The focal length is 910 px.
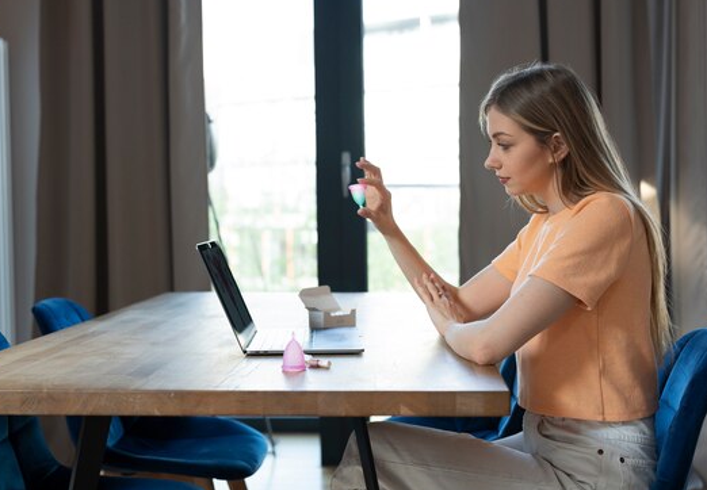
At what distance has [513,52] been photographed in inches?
132

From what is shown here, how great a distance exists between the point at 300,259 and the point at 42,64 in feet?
4.14

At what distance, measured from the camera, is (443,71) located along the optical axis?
366 cm

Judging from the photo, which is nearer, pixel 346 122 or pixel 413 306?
pixel 413 306

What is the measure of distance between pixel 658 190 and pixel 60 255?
90.2 inches

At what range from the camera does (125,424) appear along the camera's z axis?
239cm

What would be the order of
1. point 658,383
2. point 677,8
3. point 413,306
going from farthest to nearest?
point 677,8 → point 413,306 → point 658,383

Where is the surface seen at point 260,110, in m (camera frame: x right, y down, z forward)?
(-0.38, -0.56, 3.77)

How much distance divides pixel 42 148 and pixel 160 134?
0.46 m

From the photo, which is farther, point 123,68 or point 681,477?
point 123,68

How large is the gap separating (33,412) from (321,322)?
829 millimetres

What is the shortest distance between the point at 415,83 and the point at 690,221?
119 centimetres

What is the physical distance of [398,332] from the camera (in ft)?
6.59

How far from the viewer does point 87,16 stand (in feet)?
11.5

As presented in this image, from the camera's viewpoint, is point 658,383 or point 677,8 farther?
point 677,8

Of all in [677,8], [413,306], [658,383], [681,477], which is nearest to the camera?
[681,477]

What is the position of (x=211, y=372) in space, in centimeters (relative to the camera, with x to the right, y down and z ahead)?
(-23, 21, 151)

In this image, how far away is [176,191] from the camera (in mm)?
3481

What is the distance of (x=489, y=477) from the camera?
1.47 m

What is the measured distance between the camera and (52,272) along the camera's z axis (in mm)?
3583

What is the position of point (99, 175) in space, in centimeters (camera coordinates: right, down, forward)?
(-100, -28, 361)

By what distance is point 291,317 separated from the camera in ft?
7.48

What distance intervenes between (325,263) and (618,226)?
7.31ft
